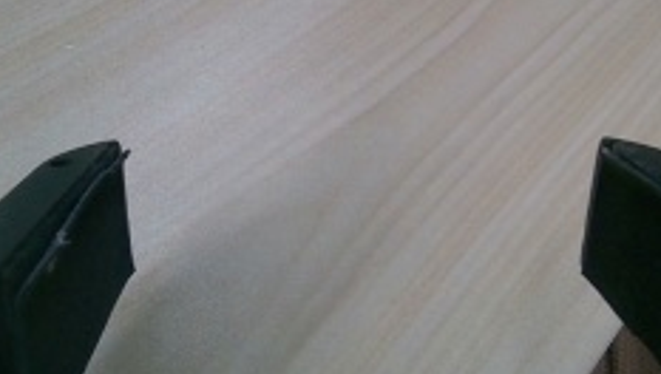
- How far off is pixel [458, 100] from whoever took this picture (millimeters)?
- Pixel [458, 100] sits about 167 millimeters away.
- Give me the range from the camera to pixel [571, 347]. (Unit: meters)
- About 0.150 meters from the camera.
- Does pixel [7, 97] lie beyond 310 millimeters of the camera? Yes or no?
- no
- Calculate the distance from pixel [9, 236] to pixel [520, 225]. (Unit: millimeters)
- I'd say 123 millimeters.
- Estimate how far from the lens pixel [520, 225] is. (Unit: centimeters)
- Approximately 15.8 centimeters.
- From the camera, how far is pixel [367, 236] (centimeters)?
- About 14.5 centimeters.
